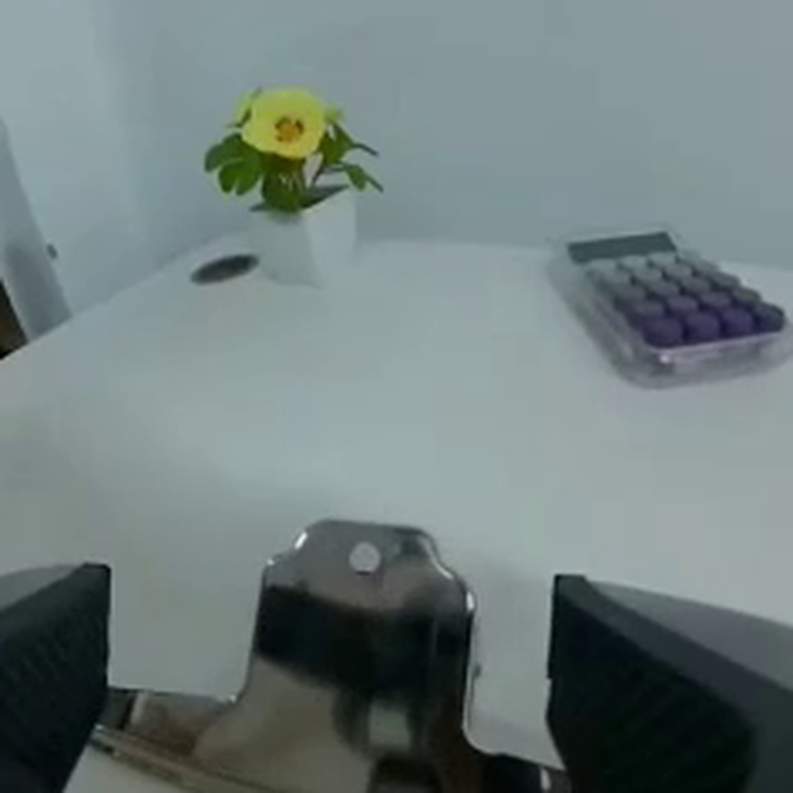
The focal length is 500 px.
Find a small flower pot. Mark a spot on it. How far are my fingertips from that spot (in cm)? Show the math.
Where the fingertips would meet: pixel (301, 566), depth ≈ 10.7 cm
Small flower pot: pixel (310, 246), depth ≈ 39.1 cm
Forward = object depth - fingertip depth = 39.1 - 10.7 = 28.4 cm
Right of the fingertips ≈ -1.0 cm
Down from the fingertips ≈ -11.7 cm
Total distance = √(forward² + right² + down²) = √(28.4² + (-1.0)² + (-11.7)²) = 30.7 cm
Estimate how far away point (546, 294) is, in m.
0.329
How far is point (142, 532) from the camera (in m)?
0.206
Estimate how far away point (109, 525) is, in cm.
21.2
